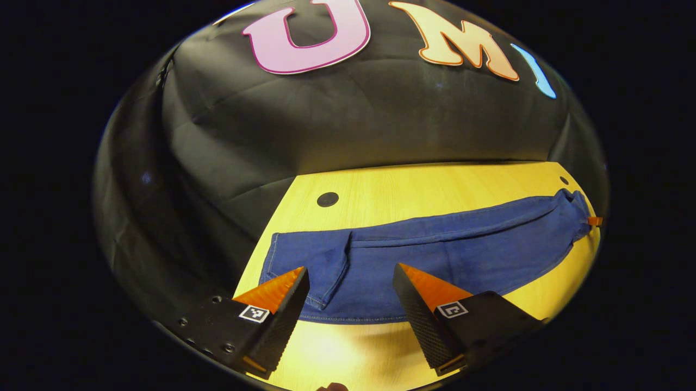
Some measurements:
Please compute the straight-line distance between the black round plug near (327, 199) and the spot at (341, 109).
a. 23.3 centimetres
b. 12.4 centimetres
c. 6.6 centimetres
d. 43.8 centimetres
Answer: a
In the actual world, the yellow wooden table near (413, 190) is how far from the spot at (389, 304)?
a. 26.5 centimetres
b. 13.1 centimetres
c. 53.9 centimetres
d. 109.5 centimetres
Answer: a
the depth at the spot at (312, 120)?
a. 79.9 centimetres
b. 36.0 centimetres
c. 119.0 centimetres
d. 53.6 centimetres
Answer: b
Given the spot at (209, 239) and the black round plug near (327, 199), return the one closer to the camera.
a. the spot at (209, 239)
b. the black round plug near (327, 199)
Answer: b
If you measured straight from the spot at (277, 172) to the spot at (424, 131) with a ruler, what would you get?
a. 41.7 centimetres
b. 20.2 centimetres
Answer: a
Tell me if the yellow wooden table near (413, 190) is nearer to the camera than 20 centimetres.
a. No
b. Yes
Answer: a
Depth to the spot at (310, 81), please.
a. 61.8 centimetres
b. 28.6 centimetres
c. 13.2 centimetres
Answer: b
